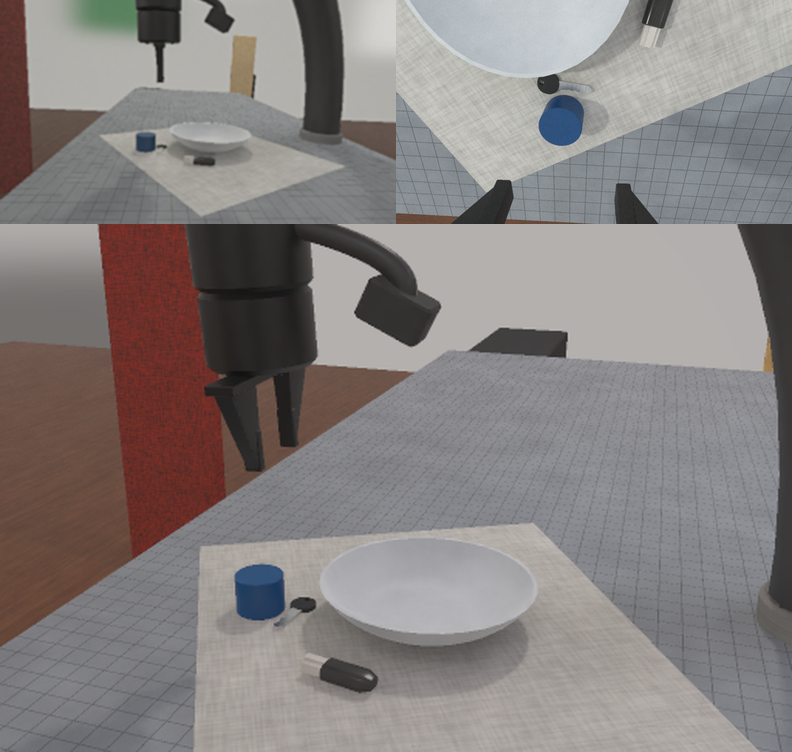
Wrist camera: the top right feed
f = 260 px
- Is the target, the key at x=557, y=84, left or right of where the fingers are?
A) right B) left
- B
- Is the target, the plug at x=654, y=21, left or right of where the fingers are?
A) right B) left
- A
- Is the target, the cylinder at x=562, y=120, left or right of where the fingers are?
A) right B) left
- B
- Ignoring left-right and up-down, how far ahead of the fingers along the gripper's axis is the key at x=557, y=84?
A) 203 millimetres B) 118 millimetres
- B
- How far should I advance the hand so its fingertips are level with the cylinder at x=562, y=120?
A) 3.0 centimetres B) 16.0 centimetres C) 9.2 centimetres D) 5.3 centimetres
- C
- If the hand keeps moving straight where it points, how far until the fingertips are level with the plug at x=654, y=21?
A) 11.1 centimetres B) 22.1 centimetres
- A
